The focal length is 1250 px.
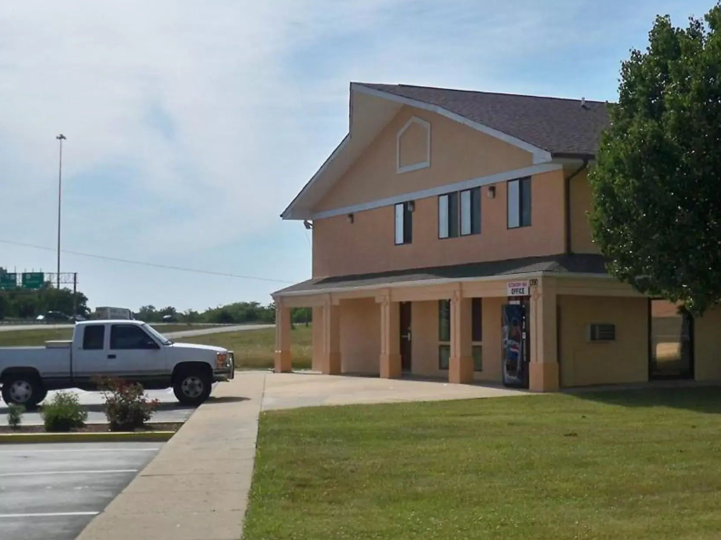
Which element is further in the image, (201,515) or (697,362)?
(697,362)

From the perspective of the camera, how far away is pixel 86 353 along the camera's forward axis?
27182 mm

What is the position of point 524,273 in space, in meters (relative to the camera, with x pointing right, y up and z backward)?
(3.50, -0.08, -26.64)

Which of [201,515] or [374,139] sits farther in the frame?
[374,139]

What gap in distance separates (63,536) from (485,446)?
623 centimetres

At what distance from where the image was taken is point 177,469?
15.1m

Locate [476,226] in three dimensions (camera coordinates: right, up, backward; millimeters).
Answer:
(2988, 1129, -32085)

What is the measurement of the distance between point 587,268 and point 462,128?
7307 millimetres

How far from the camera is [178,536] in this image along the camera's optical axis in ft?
34.6

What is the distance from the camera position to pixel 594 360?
1135 inches

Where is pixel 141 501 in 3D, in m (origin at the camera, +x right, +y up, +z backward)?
(-2.16, -2.29, -12.59)

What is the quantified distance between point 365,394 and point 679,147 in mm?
10863

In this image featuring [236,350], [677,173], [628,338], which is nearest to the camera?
[677,173]

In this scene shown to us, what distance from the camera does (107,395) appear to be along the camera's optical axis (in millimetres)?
22525

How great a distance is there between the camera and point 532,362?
88.8 feet

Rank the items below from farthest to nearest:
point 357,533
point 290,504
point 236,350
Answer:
point 236,350 > point 290,504 > point 357,533

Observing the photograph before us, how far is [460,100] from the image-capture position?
110ft

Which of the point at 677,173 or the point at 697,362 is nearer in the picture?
the point at 677,173

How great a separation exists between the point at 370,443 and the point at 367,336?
22.1 metres

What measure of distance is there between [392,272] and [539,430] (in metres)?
18.4

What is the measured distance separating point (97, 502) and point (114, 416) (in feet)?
25.7

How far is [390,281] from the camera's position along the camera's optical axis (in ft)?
109

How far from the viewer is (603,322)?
29.0 m
